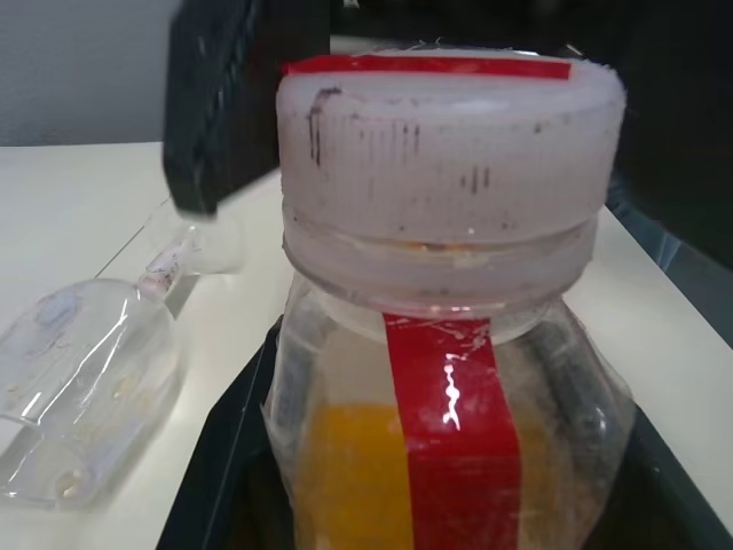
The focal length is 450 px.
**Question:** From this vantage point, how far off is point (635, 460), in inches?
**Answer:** 2.4 in.

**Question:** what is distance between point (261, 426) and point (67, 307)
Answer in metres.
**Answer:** 0.218 m.

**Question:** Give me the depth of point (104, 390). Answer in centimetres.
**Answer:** 21.9 cm.

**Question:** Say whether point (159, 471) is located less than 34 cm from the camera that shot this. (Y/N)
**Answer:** Y.

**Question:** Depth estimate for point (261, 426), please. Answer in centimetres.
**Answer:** 6.3 cm.

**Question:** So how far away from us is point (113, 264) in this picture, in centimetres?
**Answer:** 34.2 cm.

